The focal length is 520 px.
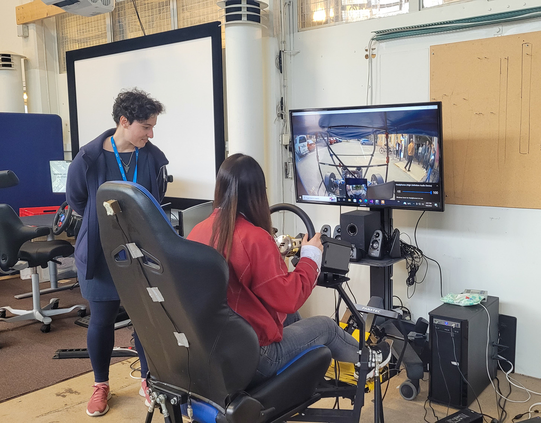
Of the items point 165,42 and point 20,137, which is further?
point 20,137

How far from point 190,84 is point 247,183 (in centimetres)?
255

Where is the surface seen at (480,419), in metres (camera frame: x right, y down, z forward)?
(0.89, 0.88, 2.19)

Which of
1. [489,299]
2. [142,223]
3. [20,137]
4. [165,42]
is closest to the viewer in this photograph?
[142,223]

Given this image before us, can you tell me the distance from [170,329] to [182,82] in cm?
294

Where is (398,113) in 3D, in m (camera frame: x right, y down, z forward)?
(0.67, -0.51, 2.71)

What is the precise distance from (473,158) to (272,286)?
5.71 ft

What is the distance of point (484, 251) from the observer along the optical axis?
287cm

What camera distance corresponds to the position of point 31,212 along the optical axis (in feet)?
15.4

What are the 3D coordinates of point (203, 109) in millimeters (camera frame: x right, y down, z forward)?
(-509, -773, 3924)

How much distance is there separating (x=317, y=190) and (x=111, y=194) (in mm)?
1853

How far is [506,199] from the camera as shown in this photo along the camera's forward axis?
2754 mm

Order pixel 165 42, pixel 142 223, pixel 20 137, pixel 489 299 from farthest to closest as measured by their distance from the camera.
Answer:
pixel 20 137 → pixel 165 42 → pixel 489 299 → pixel 142 223

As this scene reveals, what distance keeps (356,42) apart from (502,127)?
1.04 metres

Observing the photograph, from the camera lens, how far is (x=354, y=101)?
3.26 m

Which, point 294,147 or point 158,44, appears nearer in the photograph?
point 294,147

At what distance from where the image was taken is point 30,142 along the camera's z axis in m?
5.05

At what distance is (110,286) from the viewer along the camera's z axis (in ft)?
7.72

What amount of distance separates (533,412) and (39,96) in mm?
5183

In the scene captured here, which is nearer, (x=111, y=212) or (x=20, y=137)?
(x=111, y=212)

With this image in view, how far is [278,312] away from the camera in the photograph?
170 cm

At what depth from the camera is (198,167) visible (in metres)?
4.05

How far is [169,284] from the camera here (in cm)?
136
